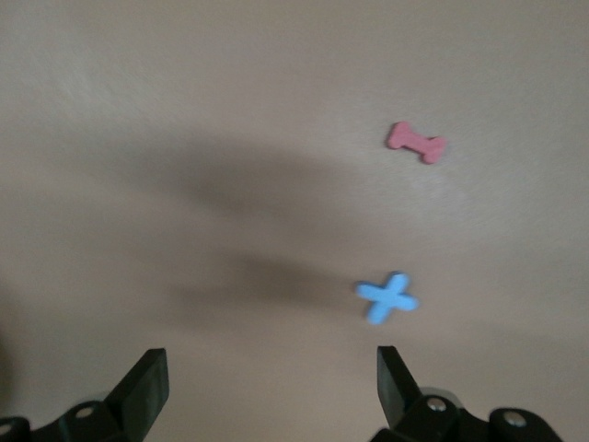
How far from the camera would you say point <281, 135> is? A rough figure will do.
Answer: 0.23 metres
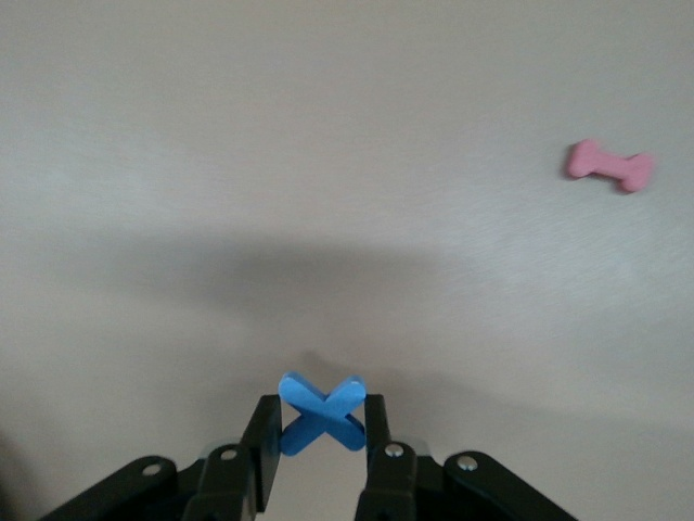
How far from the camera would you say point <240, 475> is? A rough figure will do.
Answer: 0.11 metres
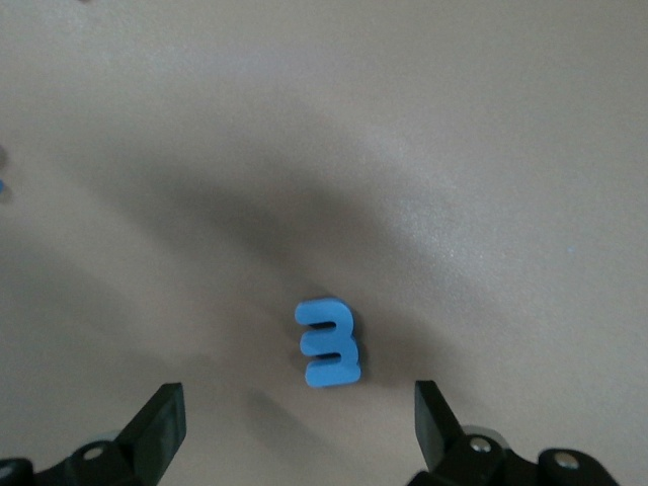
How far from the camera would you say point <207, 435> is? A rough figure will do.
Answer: 0.18 metres
